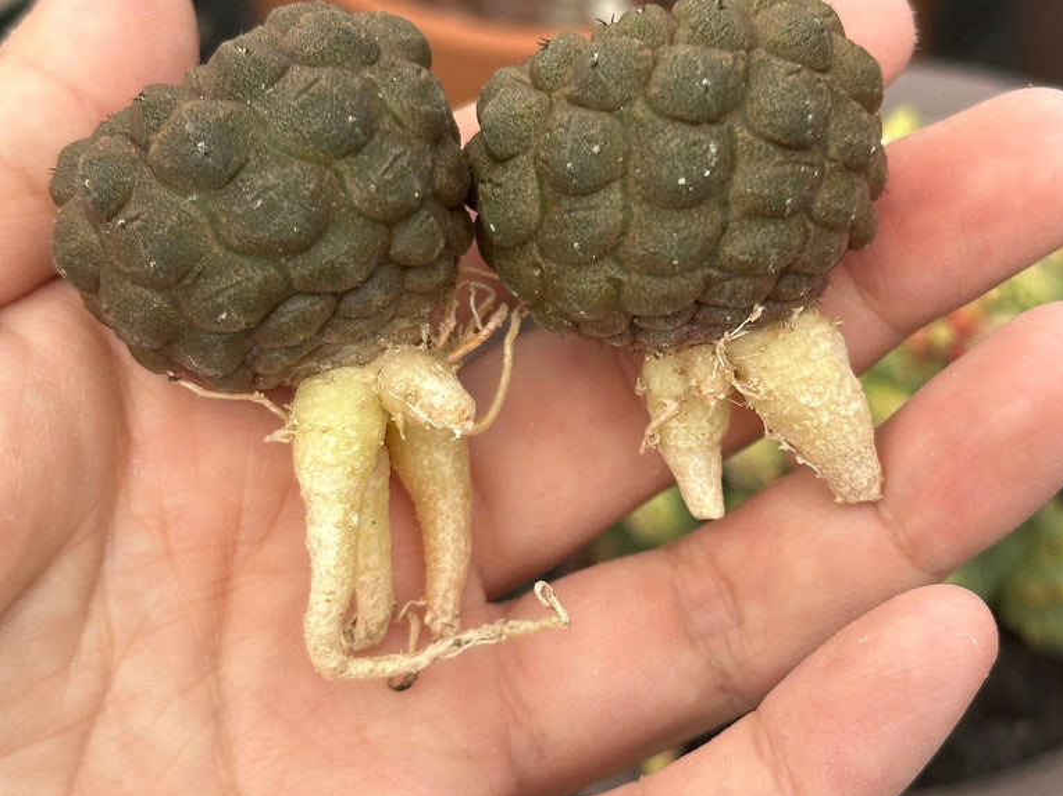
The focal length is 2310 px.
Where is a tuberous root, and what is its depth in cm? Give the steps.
Position in the image: (359, 524)
Edge pixels: (375, 360), (403, 685)
Apparent size = sqrt((403 - 375)**2 + (685 - 360)**2) = 326 px
Actual size ~ 3.4 cm
Depth = focal length * actual size / apparent size = 2310 * 3.4 / 326 = 24.1 cm
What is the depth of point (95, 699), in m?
0.241
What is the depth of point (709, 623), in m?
0.255
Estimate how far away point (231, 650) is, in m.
0.248
